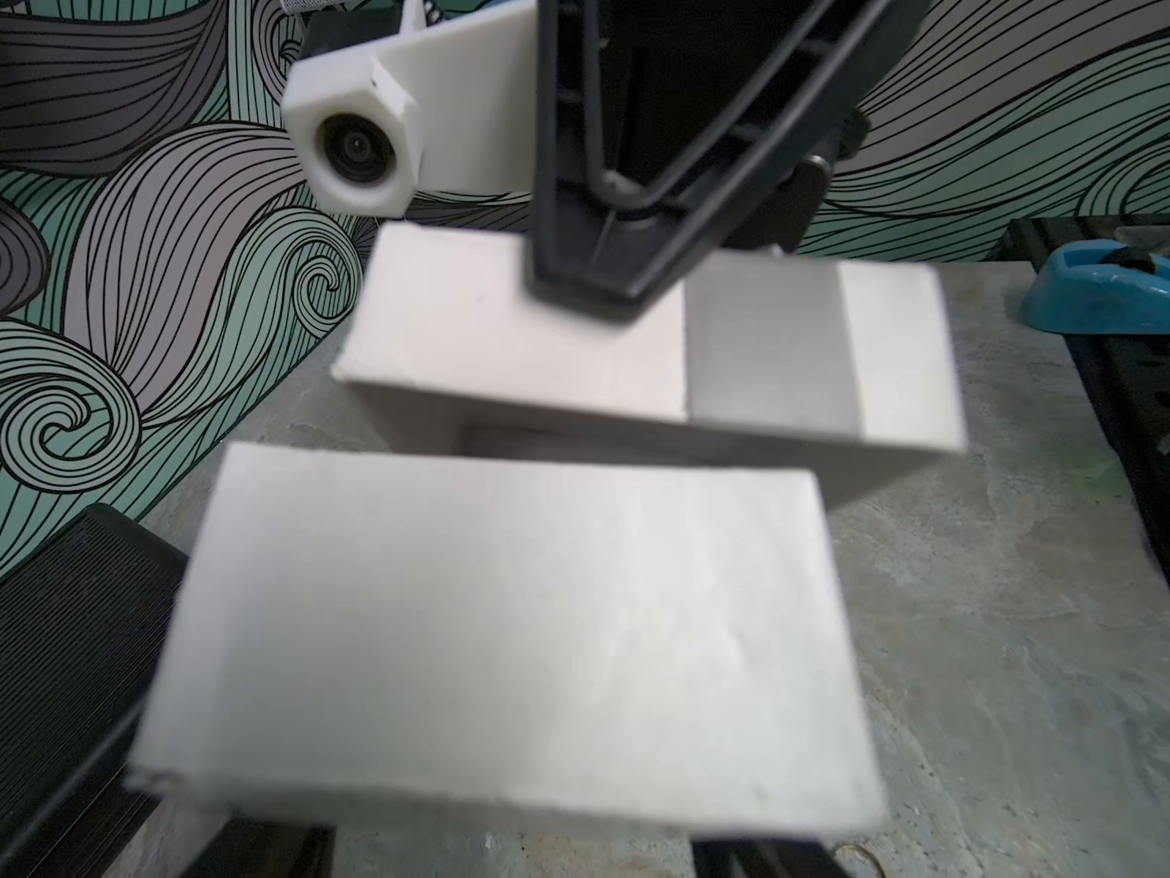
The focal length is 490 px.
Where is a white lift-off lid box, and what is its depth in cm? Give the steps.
Pixel: (782, 364)
Edges: (347, 342), (958, 391)
Size in pixels = √((958 - 347)² + (391 - 342)²) = 613 px
True size ≈ 8.1 cm
Distance from the camera = focal length × true size / size in pixels = 490 × 8.1 / 613 = 6.5 cm
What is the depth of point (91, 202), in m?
0.440
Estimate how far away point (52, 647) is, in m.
0.300
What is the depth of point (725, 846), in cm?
6.3
